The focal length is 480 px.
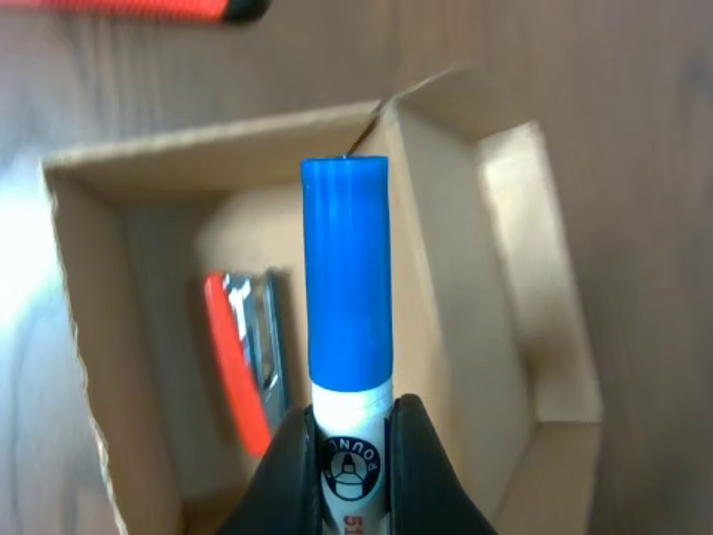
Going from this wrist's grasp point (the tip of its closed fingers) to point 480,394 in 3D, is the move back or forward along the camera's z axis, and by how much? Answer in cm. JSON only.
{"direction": "forward", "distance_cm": 15.0}

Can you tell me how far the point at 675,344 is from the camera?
0.362 meters

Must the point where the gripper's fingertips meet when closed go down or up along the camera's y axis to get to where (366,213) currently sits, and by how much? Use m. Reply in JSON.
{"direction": "up", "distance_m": 0.043}

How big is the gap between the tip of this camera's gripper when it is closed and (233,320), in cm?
18.4

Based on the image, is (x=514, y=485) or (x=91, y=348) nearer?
(x=91, y=348)

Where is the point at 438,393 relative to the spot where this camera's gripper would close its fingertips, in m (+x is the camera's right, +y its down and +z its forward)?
(0.039, 0.023, 0.126)

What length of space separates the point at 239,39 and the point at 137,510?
0.266 meters

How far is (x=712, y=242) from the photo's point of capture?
1.235 feet

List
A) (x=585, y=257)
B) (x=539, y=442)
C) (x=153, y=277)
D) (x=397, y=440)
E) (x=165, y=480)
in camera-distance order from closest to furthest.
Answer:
(x=397, y=440)
(x=165, y=480)
(x=153, y=277)
(x=539, y=442)
(x=585, y=257)

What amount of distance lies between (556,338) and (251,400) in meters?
0.209

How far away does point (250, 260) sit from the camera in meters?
0.290

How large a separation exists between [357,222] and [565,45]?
1.169 feet

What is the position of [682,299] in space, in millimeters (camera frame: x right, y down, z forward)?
(248, 24, 367)

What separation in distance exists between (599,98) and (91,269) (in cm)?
35.8

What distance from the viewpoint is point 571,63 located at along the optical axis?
0.356 meters

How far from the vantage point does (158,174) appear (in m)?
0.226

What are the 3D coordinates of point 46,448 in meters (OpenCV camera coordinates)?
(-0.169, 0.098, 0.259)

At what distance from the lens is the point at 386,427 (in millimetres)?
80

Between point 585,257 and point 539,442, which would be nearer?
point 539,442

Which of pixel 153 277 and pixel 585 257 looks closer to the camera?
pixel 153 277

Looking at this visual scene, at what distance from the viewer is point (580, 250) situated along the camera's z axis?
13.71 inches

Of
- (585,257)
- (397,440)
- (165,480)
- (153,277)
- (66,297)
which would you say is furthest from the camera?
(585,257)

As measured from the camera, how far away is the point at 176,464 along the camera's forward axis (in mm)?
271

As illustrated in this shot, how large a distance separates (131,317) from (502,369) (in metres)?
0.212

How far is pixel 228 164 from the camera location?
0.231 m

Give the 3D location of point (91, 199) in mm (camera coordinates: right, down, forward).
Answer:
(-129, -33, 231)

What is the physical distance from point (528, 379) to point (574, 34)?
0.256 m
